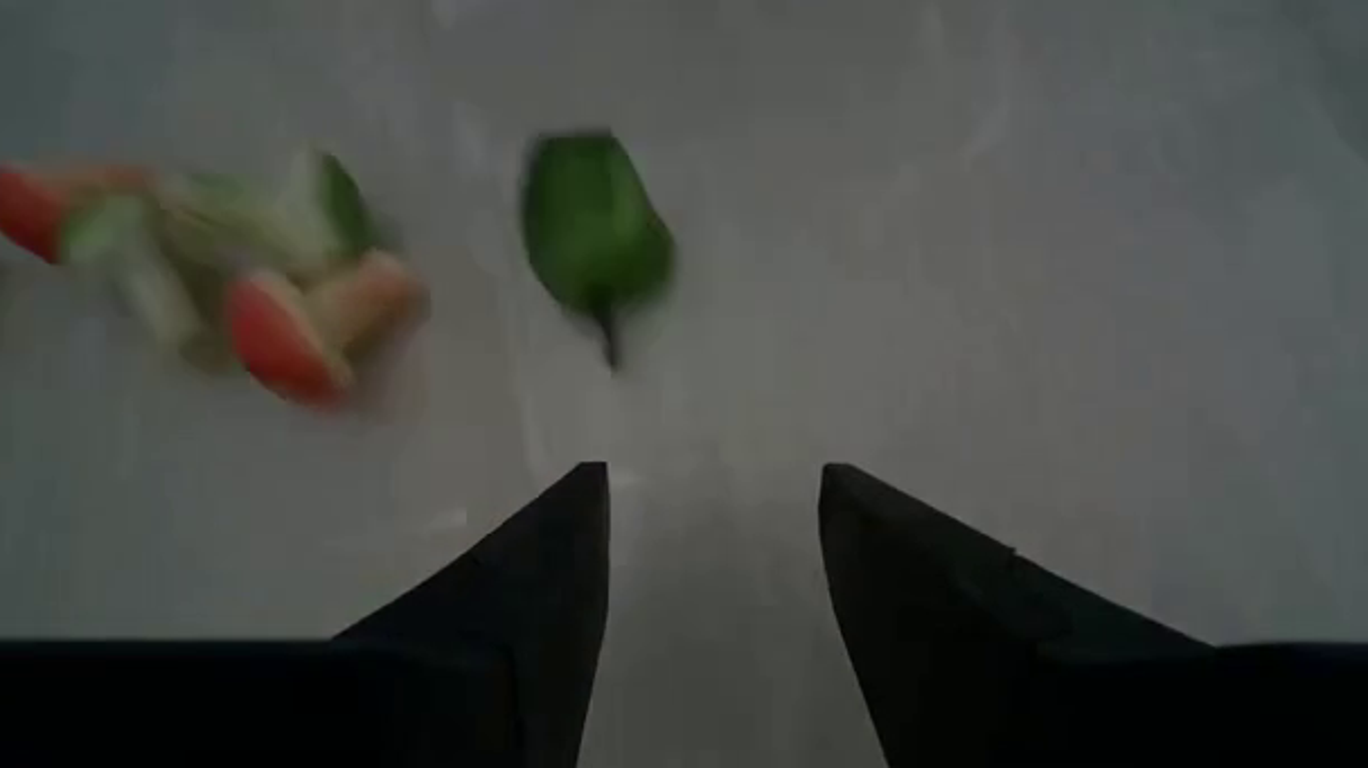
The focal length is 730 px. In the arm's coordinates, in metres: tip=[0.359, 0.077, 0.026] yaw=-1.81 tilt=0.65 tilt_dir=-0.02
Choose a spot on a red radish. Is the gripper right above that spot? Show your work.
Red radish: at (294, 327)
Spot straight below the gripper: (733, 507)
Gap right in the image ≈ -0.079 m
Gap up in the image ≈ 0.032 m
Image right, in the arm's axes = (cos(yaw), sin(yaw)) = (cos(-1.81), sin(-1.81)) = (-0.237, -0.972)
Image up, in the arm's axes = (-sin(yaw), cos(yaw)) = (0.972, -0.237)
Move = gap right × image right + gap up × image up = -0.079 × (-0.237, -0.972) + 0.032 × (0.972, -0.237) = (0.050, 0.069) m
New position = tip + move = (0.359, 0.077) + (0.050, 0.069) = (0.409, 0.146) m
Distance to move = √(0.050² + 0.069²) = 0.085 m
Lined up (within 0.02 m)? 0.085 ≥ 0.02, so no
